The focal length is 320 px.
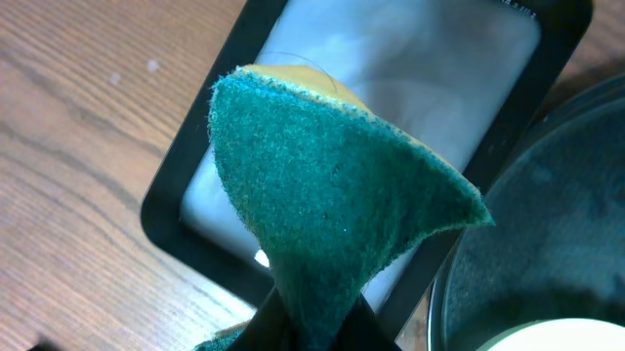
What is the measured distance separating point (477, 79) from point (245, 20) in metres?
0.163

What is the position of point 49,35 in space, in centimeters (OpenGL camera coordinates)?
(-22.0, 11.6, -25.9)

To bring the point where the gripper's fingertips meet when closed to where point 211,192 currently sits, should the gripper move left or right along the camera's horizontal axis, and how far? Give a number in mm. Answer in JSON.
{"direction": "left", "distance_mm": 79}

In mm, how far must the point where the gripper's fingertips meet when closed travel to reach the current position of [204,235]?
174

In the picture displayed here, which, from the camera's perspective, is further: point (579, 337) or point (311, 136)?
point (579, 337)

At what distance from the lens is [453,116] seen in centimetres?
22.3

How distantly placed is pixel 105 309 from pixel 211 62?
0.221 meters

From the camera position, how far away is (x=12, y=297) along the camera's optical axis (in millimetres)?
271

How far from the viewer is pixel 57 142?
261 millimetres

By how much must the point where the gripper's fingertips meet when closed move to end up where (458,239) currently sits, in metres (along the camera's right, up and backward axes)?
(0.097, -0.009, -0.117)

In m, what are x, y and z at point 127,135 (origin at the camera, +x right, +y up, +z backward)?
(-0.152, 0.033, -0.255)

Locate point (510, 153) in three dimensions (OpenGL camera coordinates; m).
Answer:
(0.123, 0.014, -0.198)

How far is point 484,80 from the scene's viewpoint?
22.0 cm

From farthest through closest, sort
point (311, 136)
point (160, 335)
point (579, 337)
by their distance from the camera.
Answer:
1. point (160, 335)
2. point (579, 337)
3. point (311, 136)

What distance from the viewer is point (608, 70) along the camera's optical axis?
0.215m

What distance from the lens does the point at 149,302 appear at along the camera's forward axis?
0.257 meters

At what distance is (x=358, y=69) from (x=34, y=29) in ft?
0.884

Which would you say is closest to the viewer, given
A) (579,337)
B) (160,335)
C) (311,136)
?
(311,136)

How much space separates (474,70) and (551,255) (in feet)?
0.462

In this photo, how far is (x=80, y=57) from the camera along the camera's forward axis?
0.257 meters

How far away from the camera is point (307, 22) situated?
232 mm

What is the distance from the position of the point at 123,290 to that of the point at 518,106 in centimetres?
32.7

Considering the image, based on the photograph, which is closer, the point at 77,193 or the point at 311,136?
the point at 311,136

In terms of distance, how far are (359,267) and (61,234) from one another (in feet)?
0.984

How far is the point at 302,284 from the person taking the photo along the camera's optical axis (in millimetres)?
68

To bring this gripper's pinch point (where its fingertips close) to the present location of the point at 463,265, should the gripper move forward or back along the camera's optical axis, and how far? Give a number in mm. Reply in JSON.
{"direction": "forward", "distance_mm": 130}

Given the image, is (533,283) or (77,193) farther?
(77,193)
